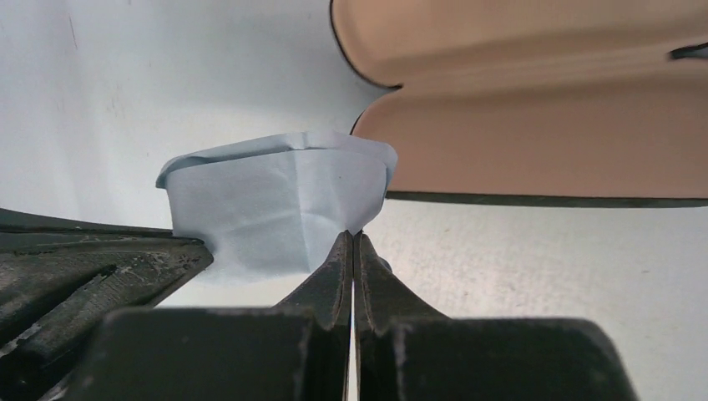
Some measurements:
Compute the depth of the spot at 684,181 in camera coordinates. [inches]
about 6.0 inches
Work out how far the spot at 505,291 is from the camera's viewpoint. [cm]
about 20.3 centimeters
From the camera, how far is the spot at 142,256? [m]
about 0.140 meters
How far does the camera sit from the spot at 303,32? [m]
about 0.214 meters
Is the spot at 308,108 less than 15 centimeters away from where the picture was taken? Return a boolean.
false
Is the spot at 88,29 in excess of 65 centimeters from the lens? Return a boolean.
false
